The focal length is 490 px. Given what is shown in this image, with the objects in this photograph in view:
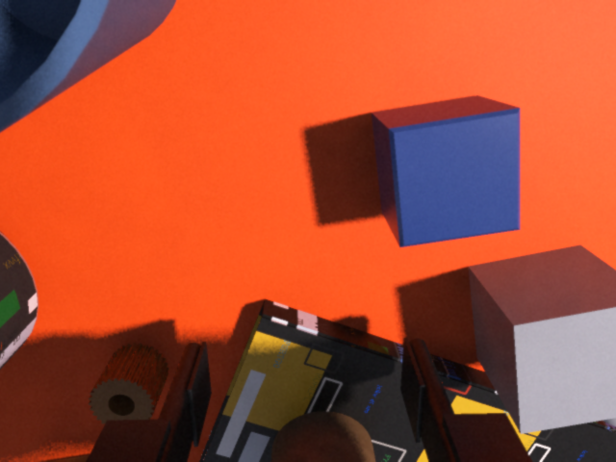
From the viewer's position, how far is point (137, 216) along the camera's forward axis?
0.172 m

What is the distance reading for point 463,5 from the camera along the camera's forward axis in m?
0.150

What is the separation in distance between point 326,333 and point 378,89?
0.086m

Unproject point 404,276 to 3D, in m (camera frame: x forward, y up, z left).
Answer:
(0.182, -0.017, -0.036)

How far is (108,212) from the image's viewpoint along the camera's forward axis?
0.171m

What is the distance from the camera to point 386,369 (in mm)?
182

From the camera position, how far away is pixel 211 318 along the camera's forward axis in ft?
0.612

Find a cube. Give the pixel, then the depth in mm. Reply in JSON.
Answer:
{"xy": [563, 338], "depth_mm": 145}

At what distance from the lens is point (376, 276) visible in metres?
0.182

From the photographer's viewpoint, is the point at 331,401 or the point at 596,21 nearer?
the point at 596,21

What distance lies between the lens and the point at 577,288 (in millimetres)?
154

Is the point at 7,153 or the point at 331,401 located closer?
the point at 7,153

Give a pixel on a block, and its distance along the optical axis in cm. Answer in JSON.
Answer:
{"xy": [449, 169], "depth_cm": 13.3}

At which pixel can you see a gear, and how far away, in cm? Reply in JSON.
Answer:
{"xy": [131, 379], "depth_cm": 17.1}

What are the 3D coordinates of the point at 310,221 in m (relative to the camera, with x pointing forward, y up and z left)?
(0.174, 0.003, -0.001)

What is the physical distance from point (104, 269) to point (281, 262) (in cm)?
6.4

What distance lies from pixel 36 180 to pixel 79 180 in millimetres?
15

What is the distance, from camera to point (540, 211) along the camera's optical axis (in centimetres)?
17.4

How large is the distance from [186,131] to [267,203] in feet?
0.118
